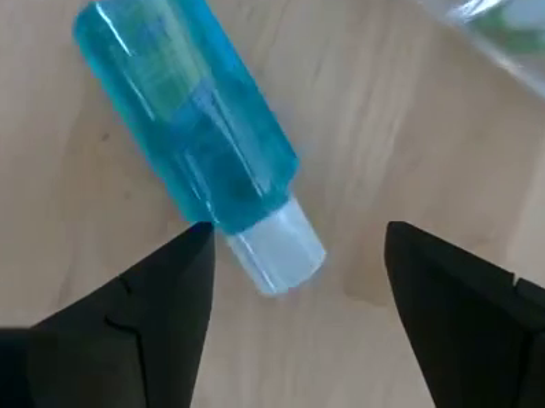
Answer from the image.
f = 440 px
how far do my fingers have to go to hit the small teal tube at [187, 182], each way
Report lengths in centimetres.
I'd say 2.9 cm left, 0.9 cm up and 1.4 cm forward.
